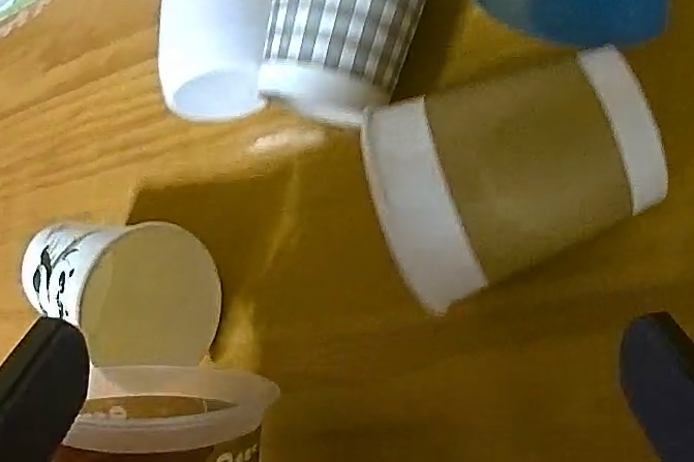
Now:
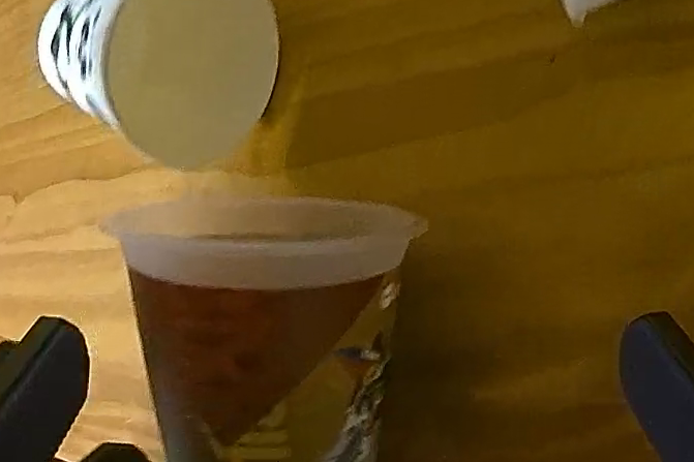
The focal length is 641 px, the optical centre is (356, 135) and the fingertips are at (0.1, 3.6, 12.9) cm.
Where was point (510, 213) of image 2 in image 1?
[392, 451]
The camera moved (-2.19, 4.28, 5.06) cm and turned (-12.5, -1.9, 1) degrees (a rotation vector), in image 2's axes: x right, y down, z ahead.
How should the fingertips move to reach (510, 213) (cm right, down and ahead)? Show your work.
Match in image 1: (392, 451)
Lens distortion: large, but it has little effect on this depth
Without the rotation = (392, 451) rotated by (12.5, 1.9, -1) degrees = (414, 292)
Disparity in x = 414 - 510 = -96 px
Pixels from centre = 414 - 356 = 58 px
Depth = (focal length * move right - pixels from centre * move ahead) / disparity = (641 * (-2.19) - 58 * 5.06) / (-96) = (-1403.79 - 293.48) / (-96) = -1697.27 / (-96) = 17.7 cm
Right of the camera = (x - centre x) * depth / focal length = (510 - 356) * 17.7 / 641 = 4.3 cm
Down from the camera = (y - centre y) * depth / focal length = (213 - 135) * 17.7 / 641 = 2.2 cm
From the fingertips = (right, down, depth) - fingertips = (4.3, 2.2, 17.7) - (0.1, 3.6, 12.9) = (4.2, -1.4, 4.8) cm
Between the fingers? no
